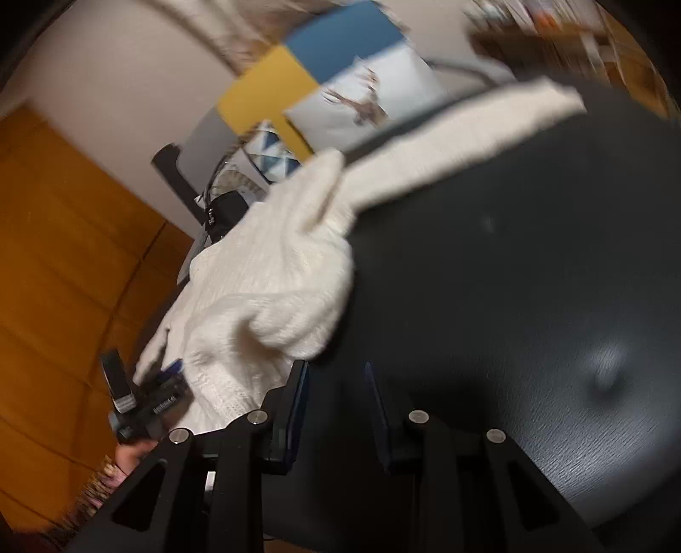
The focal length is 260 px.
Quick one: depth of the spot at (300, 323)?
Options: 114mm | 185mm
185mm
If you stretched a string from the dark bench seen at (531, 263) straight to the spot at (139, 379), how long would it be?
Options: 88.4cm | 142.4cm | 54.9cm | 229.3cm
88.4cm
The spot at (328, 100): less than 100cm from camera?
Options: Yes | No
Yes
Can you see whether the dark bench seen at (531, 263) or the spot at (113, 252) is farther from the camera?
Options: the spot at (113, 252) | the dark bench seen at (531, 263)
the spot at (113, 252)
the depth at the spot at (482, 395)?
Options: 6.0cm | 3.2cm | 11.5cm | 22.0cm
11.5cm
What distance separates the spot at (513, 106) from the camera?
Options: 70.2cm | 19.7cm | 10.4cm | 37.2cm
19.7cm
